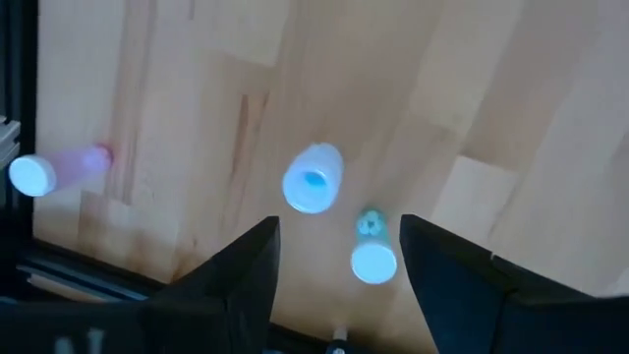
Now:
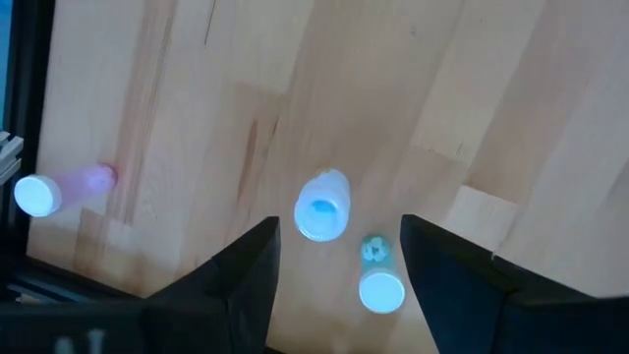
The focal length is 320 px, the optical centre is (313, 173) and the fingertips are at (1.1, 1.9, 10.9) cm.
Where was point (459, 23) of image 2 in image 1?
out of view
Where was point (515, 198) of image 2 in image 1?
[513, 167]
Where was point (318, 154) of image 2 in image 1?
[310, 128]
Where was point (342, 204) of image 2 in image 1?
[333, 176]
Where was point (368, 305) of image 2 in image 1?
[360, 276]
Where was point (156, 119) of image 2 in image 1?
[147, 98]
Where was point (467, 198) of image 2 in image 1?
[463, 168]
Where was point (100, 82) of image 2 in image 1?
[90, 63]
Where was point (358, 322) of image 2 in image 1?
[355, 294]
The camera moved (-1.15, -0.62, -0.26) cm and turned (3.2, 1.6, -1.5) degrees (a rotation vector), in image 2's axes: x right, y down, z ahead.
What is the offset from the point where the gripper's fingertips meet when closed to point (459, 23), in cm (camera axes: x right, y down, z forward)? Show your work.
Same point in image 1: out of view, so can't triangulate
Estimated depth ~ 20.7 cm
Right of the camera ~ 9.6 cm
Down from the camera ~ -9.8 cm
From the fingertips = (right, down, depth) - fingertips = (9.6, -9.8, 20.7) - (1.1, 1.9, 10.9) = (8.5, -11.7, 9.8) cm
Is that point where the fingertips would close? no
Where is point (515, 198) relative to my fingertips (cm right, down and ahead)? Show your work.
Same point in image 1: (513, 167)
Lens distortion: small
Corrected for the turn = (513, 167) rotated by (-3.2, -1.6, 1.5) degrees = (501, 190)
Disparity in x = 501 - 515 = -14 px
Pixels from centre = 501 - 313 = 188 px
Depth = (focal length * move right - pixels from centre * move ahead) / disparity = (320 * (-1.15) - 188 * (-0.26)) / (-14) = (-368 - (-48.88)) / (-14) = -319.12 / (-14) = 22.8 cm
Right of the camera ~ 14.6 cm
Down from the camera ~ 1.8 cm
From the fingertips = (right, down, depth) - fingertips = (14.6, 1.8, 22.8) - (1.1, 1.9, 10.9) = (13.5, -0.1, 11.9) cm
Is that point where the fingertips would close? no
